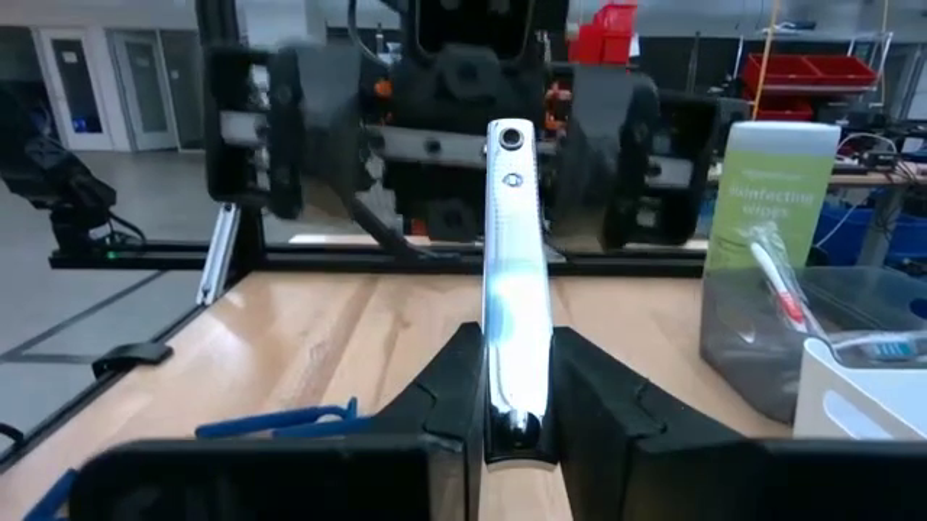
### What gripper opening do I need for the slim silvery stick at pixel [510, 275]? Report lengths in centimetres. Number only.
1.5

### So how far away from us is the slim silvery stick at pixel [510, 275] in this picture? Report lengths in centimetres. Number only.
10.9

